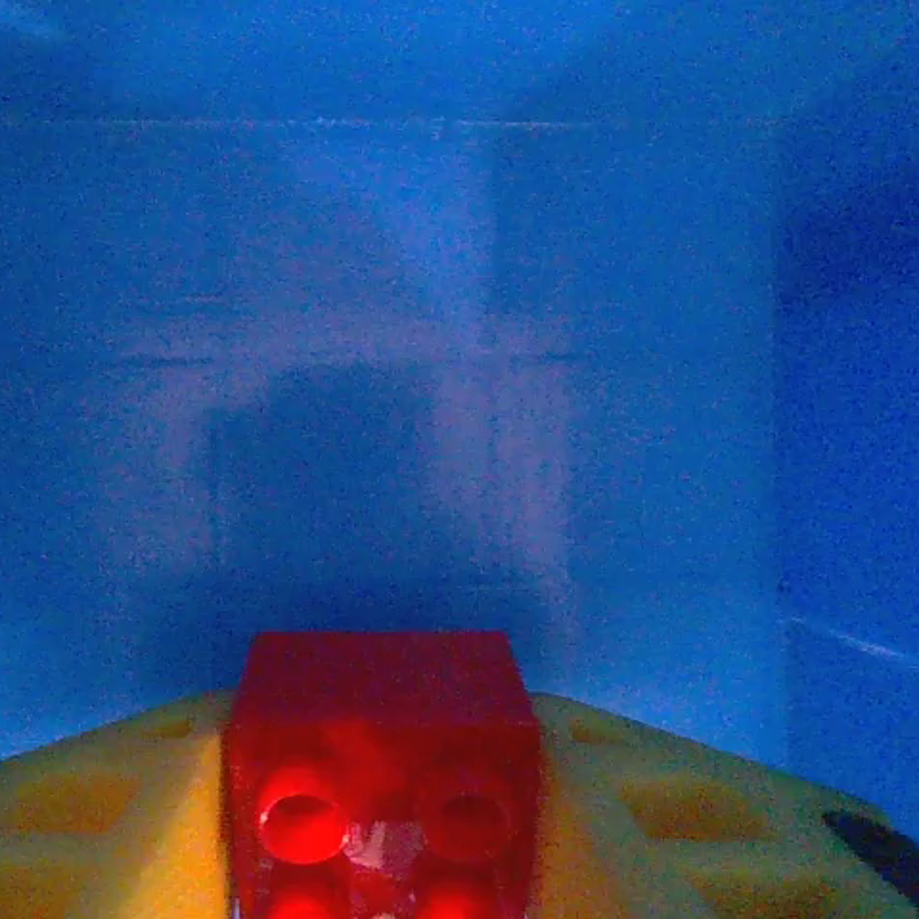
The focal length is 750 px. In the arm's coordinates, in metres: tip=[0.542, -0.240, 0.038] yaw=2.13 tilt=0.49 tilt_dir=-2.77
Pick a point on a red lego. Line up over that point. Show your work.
Red lego: at (383, 747)
Where the gripper would land: (379, 732)
Error right in the picture: about -0.002 m
Error up in the picture: about 0.005 m, after correcting for the viewing angle (in raw pixels, the point is below the landing spot)
Picture right, in the arm's axes = (cos(yaw), sin(yaw)) = (cos(2.13), sin(2.13)) = (-0.531, 0.848)
Picture up, in the arm's axes = (-sin(yaw), cos(yaw)) = (-0.848, -0.531)
Move = error right * picture right + error up * picture up = -0.002 * (-0.531, 0.848) + 0.005 * (-0.848, -0.531) = (-0.003, -0.004) m
Goal = tip + move = (0.542, -0.240) + (-0.003, -0.004) = (0.539, -0.244) m
Length of the move = sqrt((-0.003)^2 + (-0.004)^2) = 0.005 m
Lined up to begin with (within 0.02 m)? 0.005 < 0.02, so yes
